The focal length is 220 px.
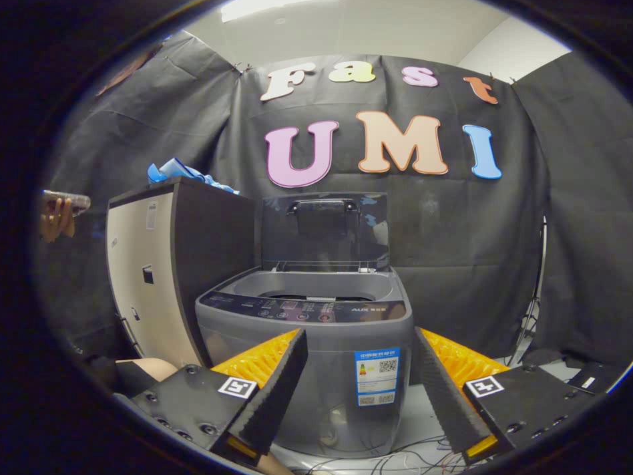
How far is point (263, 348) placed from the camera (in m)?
0.115

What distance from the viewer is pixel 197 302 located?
312mm

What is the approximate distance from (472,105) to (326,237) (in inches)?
36.71

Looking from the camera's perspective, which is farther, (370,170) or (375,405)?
(370,170)

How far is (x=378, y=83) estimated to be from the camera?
70.3 cm

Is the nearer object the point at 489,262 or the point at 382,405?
the point at 382,405

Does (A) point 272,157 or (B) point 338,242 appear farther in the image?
(A) point 272,157

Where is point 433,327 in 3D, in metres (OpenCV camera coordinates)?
(0.416, 0.383, 0.657)

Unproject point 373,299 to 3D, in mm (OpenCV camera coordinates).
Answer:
(123, 160, 458)

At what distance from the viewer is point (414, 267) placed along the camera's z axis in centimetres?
68.1

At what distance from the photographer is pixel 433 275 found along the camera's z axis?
0.664 metres

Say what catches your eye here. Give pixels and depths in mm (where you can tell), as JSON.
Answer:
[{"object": "clothes", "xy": [176, 172]}, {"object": "black cloth wall", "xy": [467, 265], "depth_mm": 632}, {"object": "dark control panel", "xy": [307, 308], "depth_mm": 296}, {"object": "cabinet", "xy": [153, 277]}, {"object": "lid", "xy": [323, 232], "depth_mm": 554}]

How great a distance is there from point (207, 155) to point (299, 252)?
2.250ft

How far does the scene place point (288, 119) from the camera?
786 millimetres

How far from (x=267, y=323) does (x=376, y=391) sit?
200mm

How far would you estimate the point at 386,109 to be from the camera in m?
0.687

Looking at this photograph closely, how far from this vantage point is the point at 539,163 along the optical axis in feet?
1.668

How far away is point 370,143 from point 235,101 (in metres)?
0.769
